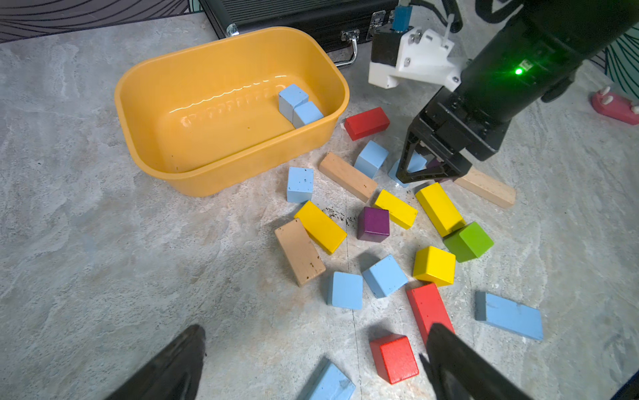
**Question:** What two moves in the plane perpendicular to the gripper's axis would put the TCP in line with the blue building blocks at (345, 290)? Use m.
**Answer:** right: 0.029 m, down: 0.080 m

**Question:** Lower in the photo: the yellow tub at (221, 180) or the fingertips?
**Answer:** the fingertips

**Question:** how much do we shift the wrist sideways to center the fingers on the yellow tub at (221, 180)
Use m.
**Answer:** left: 0.102 m

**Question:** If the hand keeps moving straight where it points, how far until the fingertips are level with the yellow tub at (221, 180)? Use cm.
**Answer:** approximately 16.6 cm

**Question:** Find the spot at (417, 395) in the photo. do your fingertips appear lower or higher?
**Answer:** higher

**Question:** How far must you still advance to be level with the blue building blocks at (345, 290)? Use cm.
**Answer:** approximately 9.6 cm

